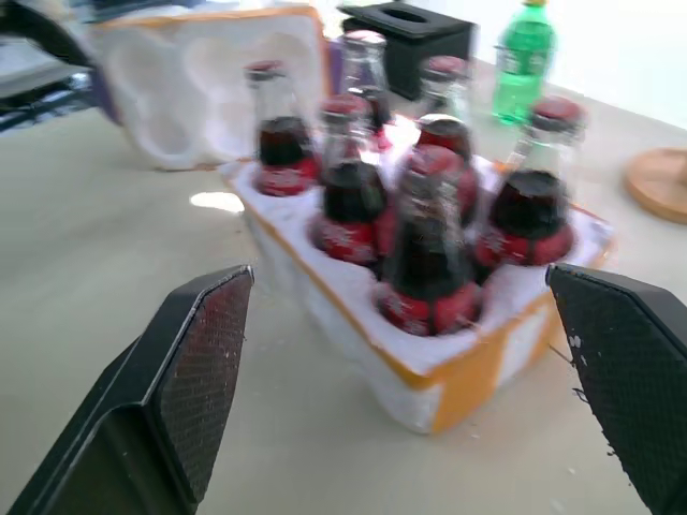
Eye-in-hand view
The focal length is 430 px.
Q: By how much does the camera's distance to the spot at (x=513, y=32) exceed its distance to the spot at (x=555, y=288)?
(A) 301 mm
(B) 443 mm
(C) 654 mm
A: (B)
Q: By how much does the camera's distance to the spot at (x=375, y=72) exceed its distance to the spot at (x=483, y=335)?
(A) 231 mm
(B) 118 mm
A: (B)
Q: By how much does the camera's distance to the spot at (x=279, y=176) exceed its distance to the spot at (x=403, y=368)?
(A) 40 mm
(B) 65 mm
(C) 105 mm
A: (C)
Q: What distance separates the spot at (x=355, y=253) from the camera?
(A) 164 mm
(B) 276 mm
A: (B)
